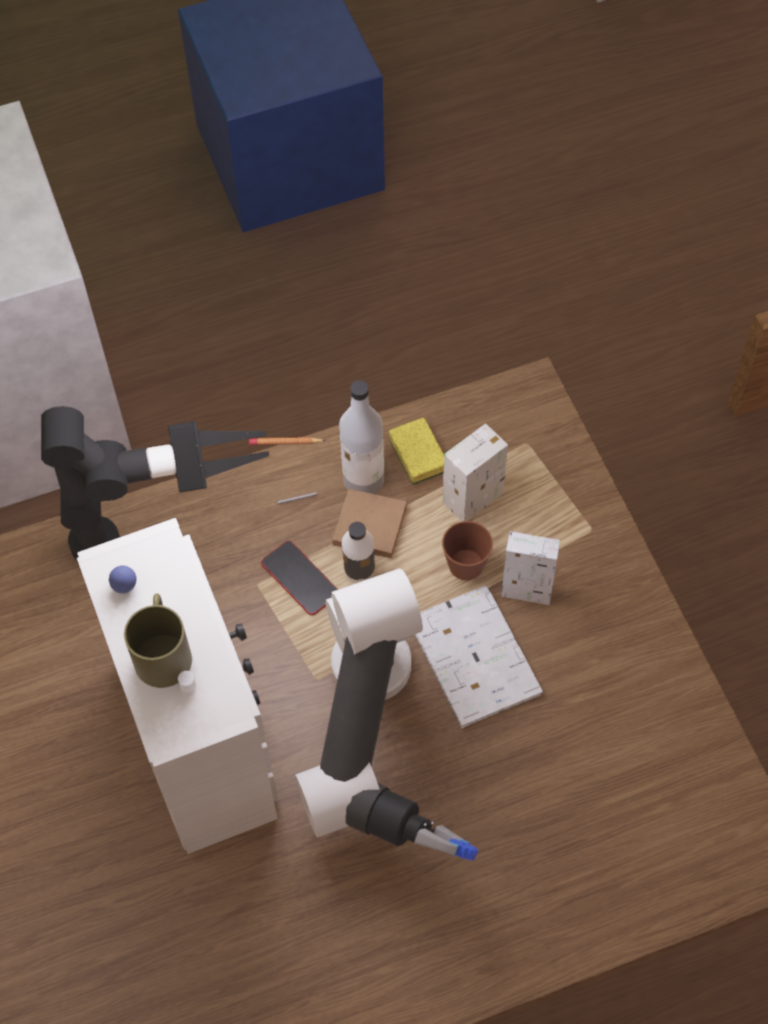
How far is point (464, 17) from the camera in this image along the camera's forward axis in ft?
15.713

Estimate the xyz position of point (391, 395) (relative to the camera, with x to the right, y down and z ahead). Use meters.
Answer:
(0.019, -0.298, 4.130)

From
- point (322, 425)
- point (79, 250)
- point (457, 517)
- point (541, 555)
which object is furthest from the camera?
point (79, 250)

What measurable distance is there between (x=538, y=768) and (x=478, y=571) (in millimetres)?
368

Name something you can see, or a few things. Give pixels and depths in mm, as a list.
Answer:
- box [530, 568]: 2749 mm
- bottle [362, 443]: 2808 mm

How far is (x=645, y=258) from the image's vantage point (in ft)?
14.227

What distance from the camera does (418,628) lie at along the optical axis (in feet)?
8.219

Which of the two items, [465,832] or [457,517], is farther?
[457,517]

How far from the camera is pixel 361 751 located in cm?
252.0

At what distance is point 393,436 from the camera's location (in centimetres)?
299.4

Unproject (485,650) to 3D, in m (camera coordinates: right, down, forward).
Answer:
(0.176, 0.240, 2.797)

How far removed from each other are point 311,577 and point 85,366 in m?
1.030

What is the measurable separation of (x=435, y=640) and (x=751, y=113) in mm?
2432

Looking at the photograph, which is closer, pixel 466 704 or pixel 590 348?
pixel 466 704

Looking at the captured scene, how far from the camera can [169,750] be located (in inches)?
90.59

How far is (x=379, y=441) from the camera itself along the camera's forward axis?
283.5cm

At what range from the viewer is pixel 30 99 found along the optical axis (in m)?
4.651

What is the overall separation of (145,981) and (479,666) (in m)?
0.758
